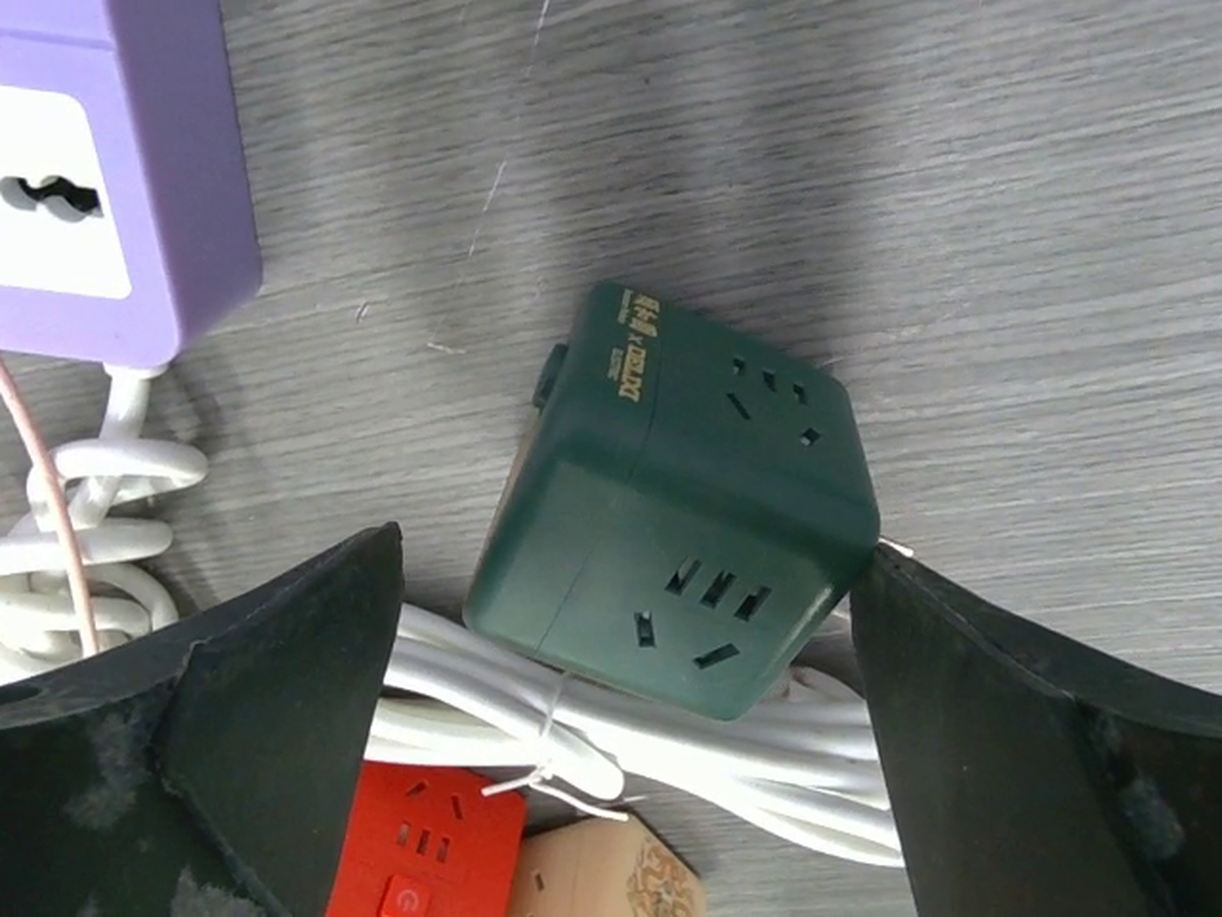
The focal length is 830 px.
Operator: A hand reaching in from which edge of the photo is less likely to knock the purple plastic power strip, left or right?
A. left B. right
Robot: B. right
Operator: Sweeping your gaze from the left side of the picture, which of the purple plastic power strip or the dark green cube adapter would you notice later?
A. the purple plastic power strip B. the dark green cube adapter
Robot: B. the dark green cube adapter
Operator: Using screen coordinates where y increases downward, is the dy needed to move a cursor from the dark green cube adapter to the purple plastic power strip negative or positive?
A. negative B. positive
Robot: A. negative
